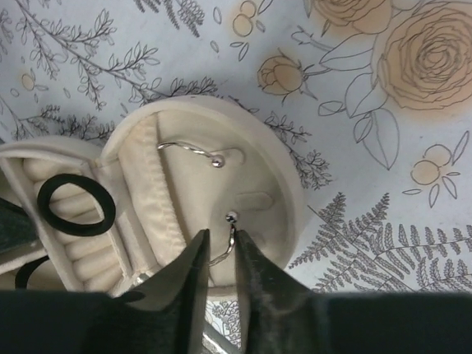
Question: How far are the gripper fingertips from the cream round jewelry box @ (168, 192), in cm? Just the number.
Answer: 3.2

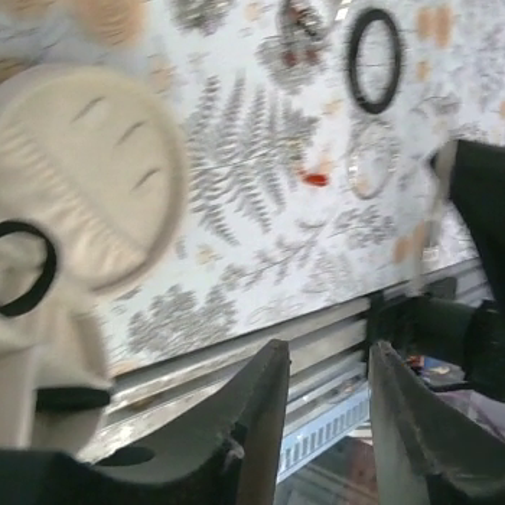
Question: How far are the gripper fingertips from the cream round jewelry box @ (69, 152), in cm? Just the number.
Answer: 15.2

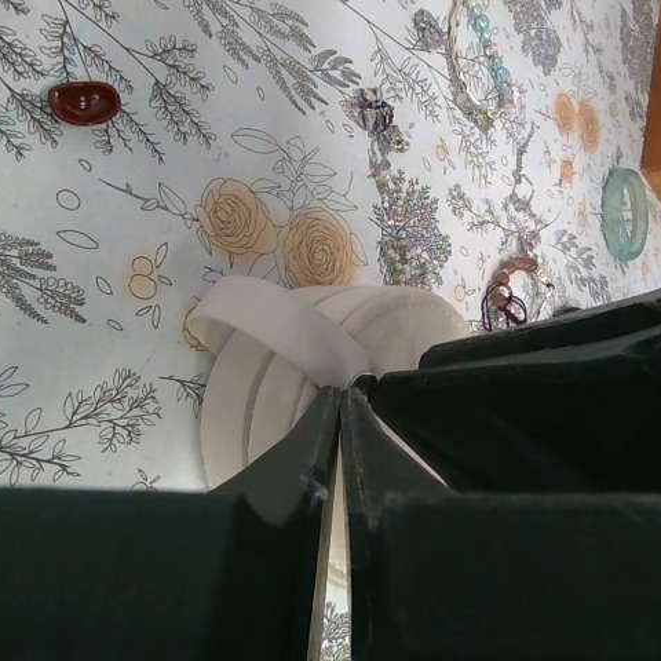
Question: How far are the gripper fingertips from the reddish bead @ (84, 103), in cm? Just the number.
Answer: 10.9

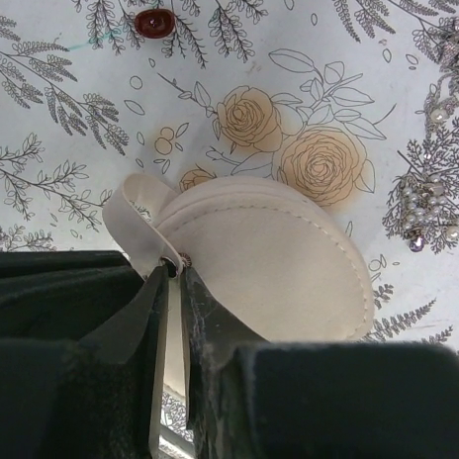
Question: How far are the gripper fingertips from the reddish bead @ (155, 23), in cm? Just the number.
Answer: 10.9

